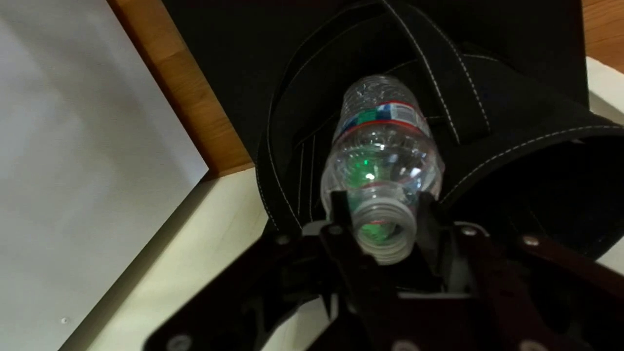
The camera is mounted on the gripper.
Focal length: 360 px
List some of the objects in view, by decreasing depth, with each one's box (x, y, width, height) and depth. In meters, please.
white panel: [62, 169, 267, 182], 0.997 m
white panel: [0, 0, 207, 351], 0.830 m
black fabric bag: [256, 0, 368, 258], 0.602 m

